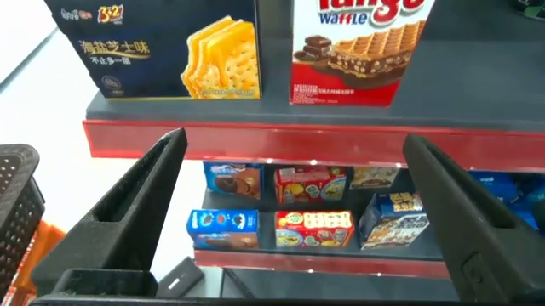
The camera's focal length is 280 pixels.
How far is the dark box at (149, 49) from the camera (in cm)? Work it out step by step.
Actual span ≈ 15.7 cm
Edge pixels: (75, 49), (258, 49)
Span in the image = 258 - 75 = 183 px
Distance from the camera = focal length * actual span / span in the image = 280 * 15.7 / 183 = 24.0 cm
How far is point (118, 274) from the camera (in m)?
0.065
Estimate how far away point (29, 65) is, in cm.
192.5
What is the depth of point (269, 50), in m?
0.319
